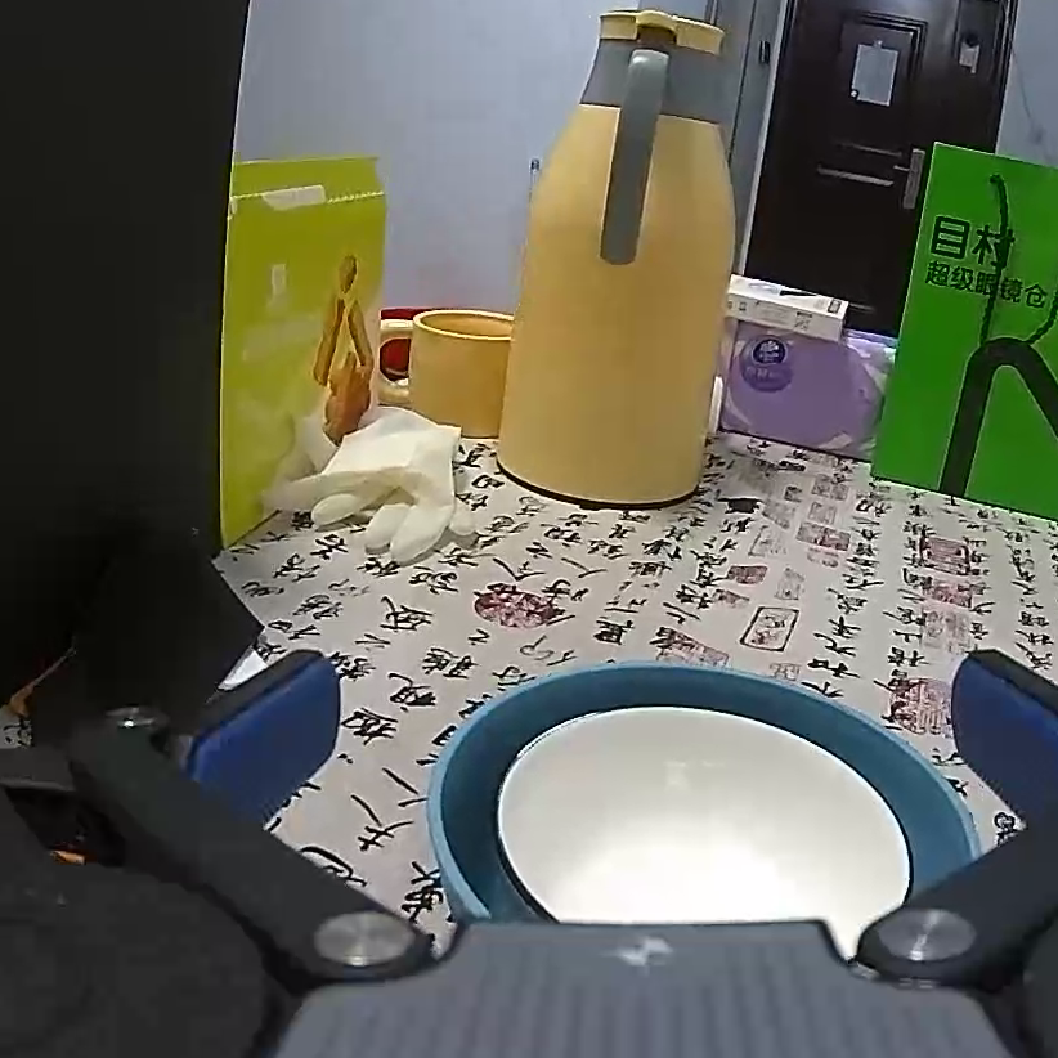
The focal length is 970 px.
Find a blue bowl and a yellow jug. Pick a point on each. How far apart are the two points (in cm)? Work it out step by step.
Blue bowl: at (476, 758), depth ~ 26.0 cm
Yellow jug: at (635, 229), depth ~ 56.4 cm
Offset in the image plane ~ 21.3 cm
Depth offset = 56.4 - 26.0 = 30.4 cm
Straight-line distance = sqrt(offset in the image plane**2 + depth offset**2) = sqrt(21.3**2 + 30.4**2) = 37.1 cm
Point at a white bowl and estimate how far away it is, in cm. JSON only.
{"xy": [627, 816], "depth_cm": 28.3}
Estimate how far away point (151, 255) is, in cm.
37.6
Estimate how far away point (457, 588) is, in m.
0.493
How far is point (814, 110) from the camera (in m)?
5.001
